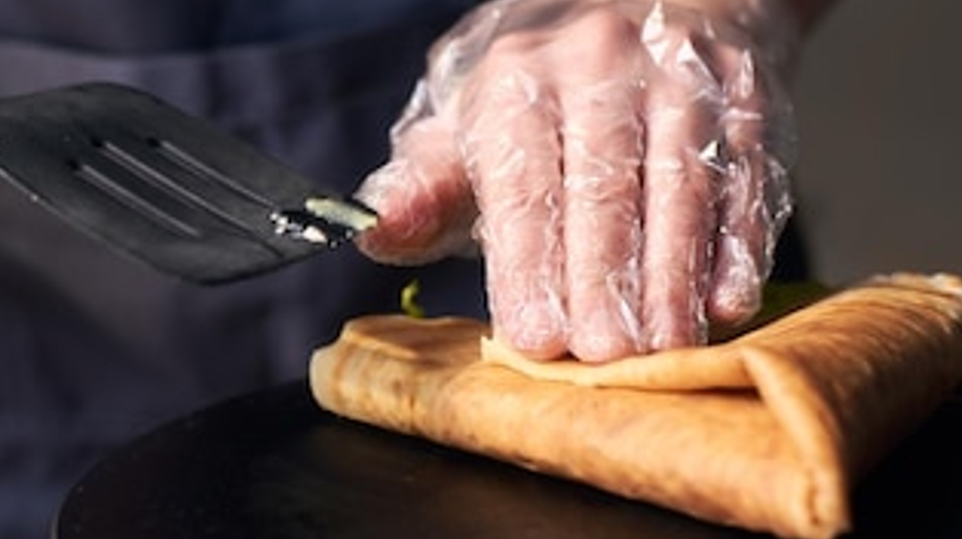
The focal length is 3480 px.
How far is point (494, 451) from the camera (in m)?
0.995
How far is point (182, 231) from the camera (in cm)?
100.0
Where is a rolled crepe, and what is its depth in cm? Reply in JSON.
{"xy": [684, 399], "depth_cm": 98.5}
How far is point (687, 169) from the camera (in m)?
1.077
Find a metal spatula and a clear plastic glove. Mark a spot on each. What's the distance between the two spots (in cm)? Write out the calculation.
Metal spatula: pixel (32, 145), depth ≈ 104.0 cm
Clear plastic glove: pixel (602, 157), depth ≈ 107.8 cm
Difference in the image plane ≈ 17.4 cm
Depth difference = 107.8 - 104.0 = 3.8 cm
Total distance = √(difference in the image plane² + depth difference²) = √(17.4² + 3.8²) = 17.8 cm
